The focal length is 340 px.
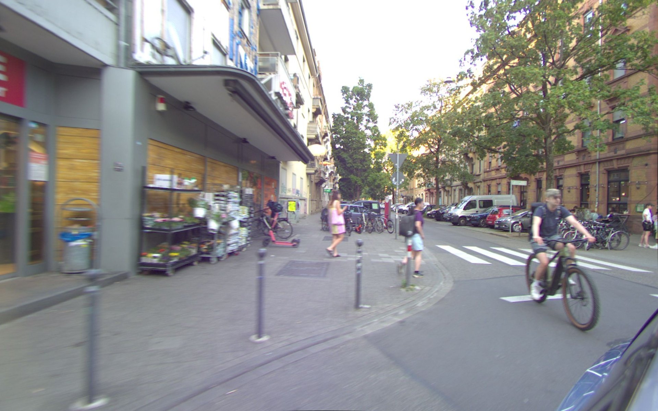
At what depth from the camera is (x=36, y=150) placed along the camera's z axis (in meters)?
5.66

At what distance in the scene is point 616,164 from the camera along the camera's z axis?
67.6 feet

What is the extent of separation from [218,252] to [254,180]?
6562mm

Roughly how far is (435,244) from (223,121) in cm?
838

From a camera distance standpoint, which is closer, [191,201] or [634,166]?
[191,201]

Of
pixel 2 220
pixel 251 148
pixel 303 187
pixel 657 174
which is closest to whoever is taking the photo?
pixel 2 220

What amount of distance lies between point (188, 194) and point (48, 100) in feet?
10.4

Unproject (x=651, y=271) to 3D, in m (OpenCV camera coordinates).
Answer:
(7.87, 1.63, 8.19)

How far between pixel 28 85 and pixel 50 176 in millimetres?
1347

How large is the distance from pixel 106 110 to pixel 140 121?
1.71ft

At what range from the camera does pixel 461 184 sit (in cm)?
4841

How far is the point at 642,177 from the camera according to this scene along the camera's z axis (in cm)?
1878

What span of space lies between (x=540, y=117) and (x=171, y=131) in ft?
73.5

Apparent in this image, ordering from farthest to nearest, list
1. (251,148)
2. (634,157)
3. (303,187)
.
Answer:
(303,187), (634,157), (251,148)

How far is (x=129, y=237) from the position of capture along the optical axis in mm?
5838

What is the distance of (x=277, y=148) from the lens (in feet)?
47.5

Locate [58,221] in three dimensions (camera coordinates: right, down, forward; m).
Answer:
(-4.31, 0.31, 5.51)

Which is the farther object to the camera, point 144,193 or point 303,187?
point 303,187

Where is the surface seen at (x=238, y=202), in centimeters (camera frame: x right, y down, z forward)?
(-241, 3, 953)

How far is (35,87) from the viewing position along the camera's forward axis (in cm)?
524

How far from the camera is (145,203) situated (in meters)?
6.24

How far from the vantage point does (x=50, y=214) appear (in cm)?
555

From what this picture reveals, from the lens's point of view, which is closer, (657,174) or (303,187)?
(657,174)
